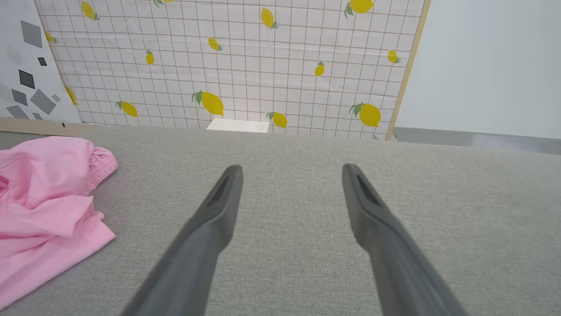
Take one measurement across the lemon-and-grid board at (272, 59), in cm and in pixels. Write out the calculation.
Physical size ~ 124.9 cm
Endpoints: (55, 59), (408, 59)
Size in the image = 408 - 55 = 353 px
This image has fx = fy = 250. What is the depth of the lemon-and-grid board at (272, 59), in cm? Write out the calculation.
Distance from the camera = focal length * physical size / size in the image = 250 * 124.9 / 353 = 88.5 cm
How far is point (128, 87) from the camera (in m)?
0.932
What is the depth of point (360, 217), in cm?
8.2
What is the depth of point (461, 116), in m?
1.031
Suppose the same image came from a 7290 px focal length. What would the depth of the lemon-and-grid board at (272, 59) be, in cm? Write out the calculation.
Distance from the camera = focal length * physical size / size in the image = 7290 * 124.9 / 353 = 2579.4 cm
